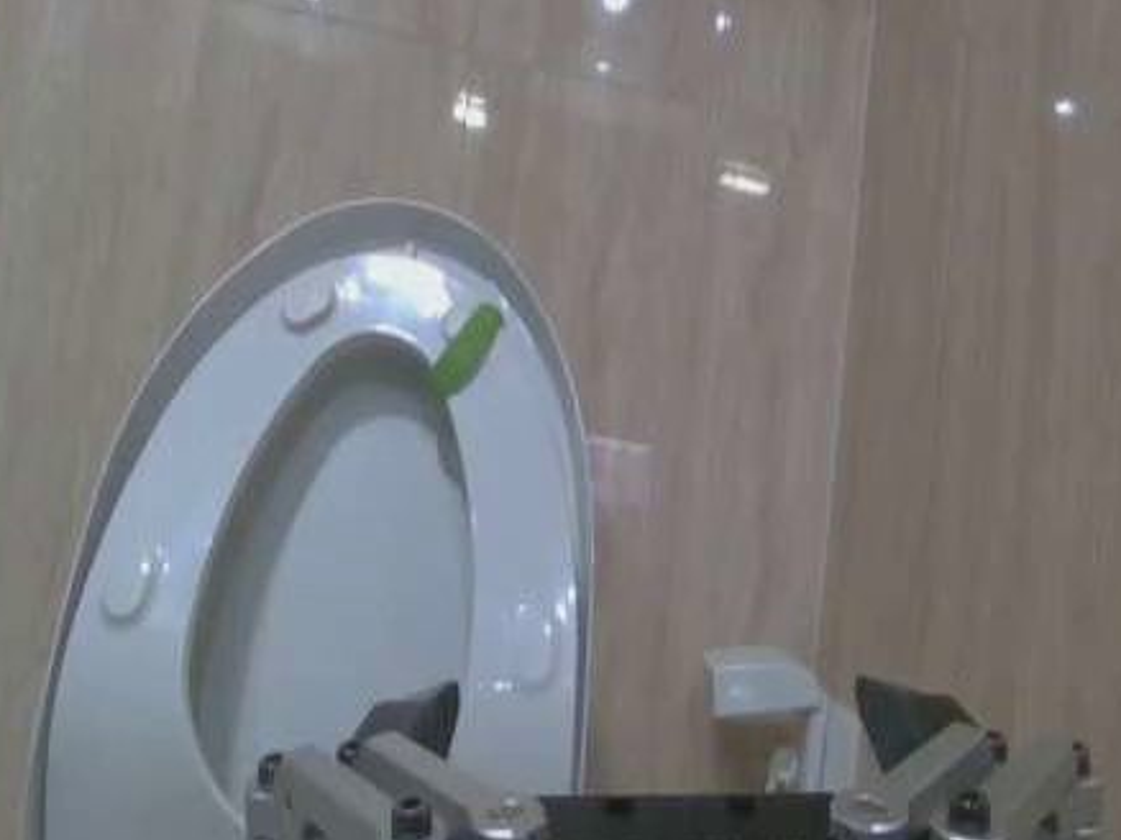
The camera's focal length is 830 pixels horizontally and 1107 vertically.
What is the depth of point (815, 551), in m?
0.93
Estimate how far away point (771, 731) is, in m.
0.89
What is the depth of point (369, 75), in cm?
96.7
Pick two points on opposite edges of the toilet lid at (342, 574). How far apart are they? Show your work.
True size ~ 37.4 cm
Edges: (75, 568), (589, 581)
Size in the image = sqrt((589 - 75)**2 + (581 - 568)**2) = 514 px
